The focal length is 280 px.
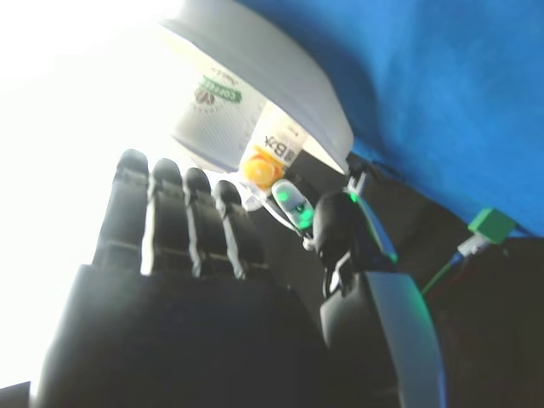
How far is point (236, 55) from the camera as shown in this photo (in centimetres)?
18.4

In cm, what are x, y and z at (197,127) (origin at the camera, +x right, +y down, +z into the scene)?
(-6.6, -7.6, 22.4)

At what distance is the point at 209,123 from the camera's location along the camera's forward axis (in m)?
0.226

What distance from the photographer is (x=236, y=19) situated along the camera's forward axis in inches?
7.50

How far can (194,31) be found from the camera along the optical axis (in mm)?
184

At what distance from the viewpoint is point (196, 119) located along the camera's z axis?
8.83 inches

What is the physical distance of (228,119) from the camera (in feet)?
0.756

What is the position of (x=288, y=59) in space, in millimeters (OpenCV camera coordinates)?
(6, -117, 200)

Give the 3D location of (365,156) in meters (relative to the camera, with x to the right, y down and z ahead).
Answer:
(0.120, -0.096, 0.401)

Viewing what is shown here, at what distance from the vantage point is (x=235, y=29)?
188mm

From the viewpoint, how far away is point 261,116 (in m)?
0.281

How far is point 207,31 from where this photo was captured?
0.605 feet
